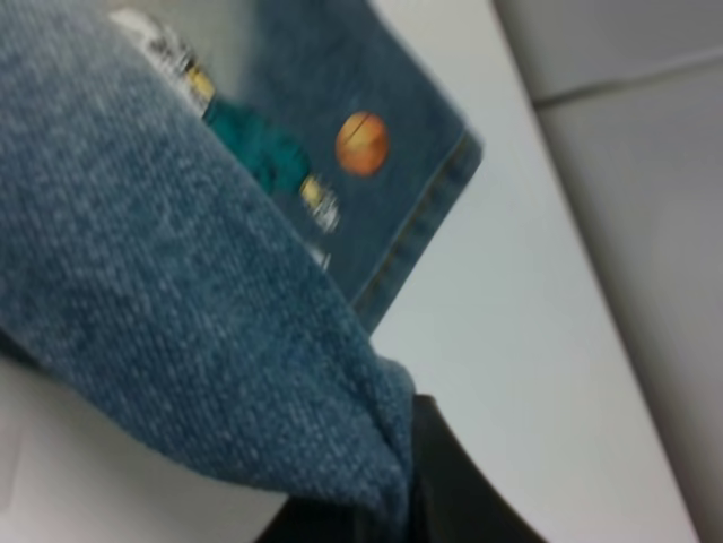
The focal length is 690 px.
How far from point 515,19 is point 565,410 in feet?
0.707

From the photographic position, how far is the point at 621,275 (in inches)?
16.02

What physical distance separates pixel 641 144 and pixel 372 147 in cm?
13.3

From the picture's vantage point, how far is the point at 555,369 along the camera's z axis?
1.282 ft

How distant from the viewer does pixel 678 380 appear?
426 mm

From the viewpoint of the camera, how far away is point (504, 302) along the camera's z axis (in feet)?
1.220

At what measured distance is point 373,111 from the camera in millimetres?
326

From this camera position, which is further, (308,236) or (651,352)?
(651,352)

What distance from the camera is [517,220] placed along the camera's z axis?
0.372 m

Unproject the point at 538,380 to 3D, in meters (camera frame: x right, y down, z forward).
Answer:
(0.097, 0.060, 0.386)

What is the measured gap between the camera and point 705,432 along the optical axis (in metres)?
0.434

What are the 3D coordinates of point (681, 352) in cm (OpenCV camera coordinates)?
(18.6, 4.6, 40.8)

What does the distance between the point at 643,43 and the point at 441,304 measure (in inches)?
5.99

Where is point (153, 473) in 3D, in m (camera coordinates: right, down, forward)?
(-0.090, 0.085, 0.296)

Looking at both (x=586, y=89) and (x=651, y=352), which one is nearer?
(x=586, y=89)

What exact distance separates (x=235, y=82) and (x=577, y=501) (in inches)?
11.83

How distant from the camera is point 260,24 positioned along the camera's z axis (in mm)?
300

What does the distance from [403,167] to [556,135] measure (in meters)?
0.099

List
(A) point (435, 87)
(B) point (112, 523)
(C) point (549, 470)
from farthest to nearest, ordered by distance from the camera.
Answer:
(C) point (549, 470)
(A) point (435, 87)
(B) point (112, 523)

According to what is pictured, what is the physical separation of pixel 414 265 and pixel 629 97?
129 mm

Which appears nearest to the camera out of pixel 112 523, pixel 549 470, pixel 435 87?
pixel 112 523

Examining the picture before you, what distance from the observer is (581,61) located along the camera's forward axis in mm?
338
